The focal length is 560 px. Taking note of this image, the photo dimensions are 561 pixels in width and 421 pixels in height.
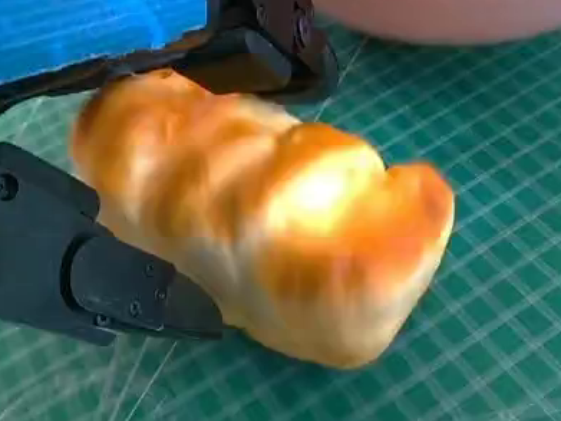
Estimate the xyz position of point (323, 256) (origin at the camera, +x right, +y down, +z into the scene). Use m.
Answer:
(0.009, 0.010, 0.126)

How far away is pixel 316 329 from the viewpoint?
0.431ft

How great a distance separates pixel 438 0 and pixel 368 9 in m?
0.025

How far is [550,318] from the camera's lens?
16.0 centimetres

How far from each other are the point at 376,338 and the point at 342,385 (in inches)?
1.11

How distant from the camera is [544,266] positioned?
16.9 centimetres

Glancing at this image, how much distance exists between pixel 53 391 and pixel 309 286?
8.4 centimetres

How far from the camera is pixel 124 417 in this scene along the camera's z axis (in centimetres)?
15.1

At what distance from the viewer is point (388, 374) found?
0.155m

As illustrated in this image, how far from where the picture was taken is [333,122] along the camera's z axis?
20.7 centimetres

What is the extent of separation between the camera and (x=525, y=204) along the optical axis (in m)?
0.181

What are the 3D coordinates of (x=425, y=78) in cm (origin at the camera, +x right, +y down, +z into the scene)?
(5.4, -4.9, 21.5)

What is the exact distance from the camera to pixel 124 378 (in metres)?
0.157

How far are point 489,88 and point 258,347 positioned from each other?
0.126 m

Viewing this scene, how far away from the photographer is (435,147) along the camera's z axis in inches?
7.74

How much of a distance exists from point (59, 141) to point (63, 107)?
1.9 centimetres

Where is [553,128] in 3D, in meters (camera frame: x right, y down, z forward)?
(0.091, -0.028, 0.197)

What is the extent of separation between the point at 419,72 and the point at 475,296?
0.092 metres
